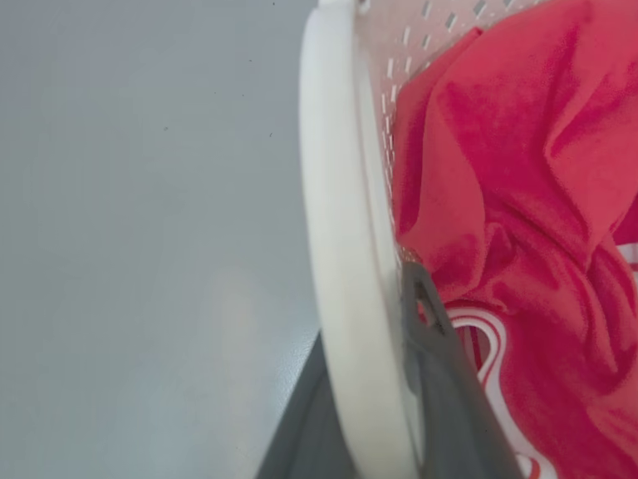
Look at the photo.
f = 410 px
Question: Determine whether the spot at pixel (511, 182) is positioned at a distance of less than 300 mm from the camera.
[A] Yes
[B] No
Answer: A

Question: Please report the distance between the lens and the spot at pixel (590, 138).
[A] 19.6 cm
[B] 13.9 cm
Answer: B

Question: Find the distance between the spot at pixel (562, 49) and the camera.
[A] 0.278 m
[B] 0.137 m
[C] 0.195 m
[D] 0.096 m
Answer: B

